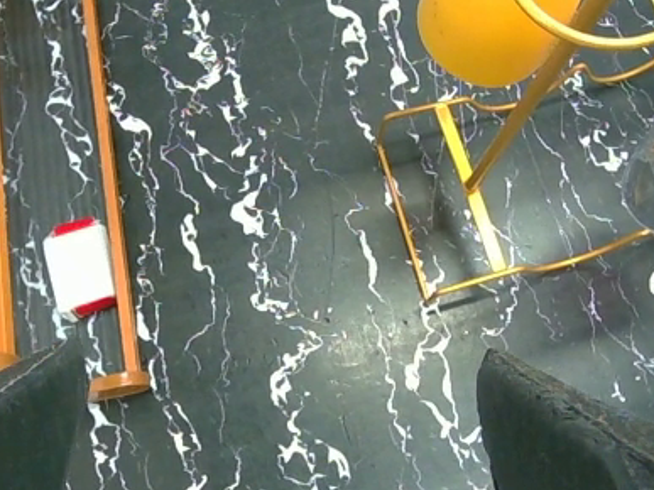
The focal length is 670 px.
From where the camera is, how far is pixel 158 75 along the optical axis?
0.614 meters

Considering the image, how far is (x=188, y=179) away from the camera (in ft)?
1.912

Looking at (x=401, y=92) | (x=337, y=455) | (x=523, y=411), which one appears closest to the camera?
(x=523, y=411)

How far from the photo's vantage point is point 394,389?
0.527m

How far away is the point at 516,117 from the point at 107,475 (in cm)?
39.9

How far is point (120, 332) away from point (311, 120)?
0.815 feet

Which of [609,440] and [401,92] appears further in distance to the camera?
[401,92]

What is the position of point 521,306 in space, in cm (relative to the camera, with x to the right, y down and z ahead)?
(15.7, 5.0, 54.7)

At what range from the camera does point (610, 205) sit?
22.52 inches

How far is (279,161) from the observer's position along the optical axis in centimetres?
58.7

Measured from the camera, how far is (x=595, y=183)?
1.897 ft

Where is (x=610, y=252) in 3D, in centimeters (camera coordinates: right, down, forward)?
(23.3, 0.7, 56.0)

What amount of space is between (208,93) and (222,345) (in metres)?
0.233

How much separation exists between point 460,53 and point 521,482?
0.998 feet

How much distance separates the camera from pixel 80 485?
1.660 feet

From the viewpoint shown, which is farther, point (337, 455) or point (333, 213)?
point (333, 213)

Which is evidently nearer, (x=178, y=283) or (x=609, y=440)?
(x=609, y=440)

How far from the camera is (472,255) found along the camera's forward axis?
560 millimetres

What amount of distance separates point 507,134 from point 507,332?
185mm

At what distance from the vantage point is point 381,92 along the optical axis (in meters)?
0.606

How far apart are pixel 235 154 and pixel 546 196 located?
10.63 inches

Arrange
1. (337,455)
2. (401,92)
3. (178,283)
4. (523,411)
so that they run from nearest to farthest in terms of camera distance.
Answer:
(523,411)
(337,455)
(178,283)
(401,92)

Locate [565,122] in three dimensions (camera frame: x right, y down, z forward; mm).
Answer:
(207, -106, 596)
